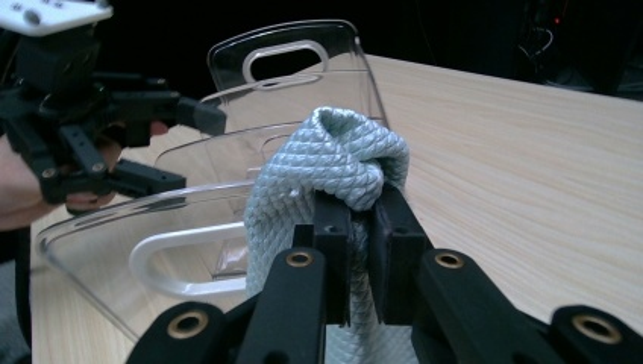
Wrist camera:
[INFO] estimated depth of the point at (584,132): 34.4 cm
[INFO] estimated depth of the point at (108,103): 23.9 cm
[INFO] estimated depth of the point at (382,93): 50.9 cm
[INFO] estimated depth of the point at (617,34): 133.0 cm
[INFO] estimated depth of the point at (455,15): 142.9 cm
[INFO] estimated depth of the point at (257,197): 9.7 cm
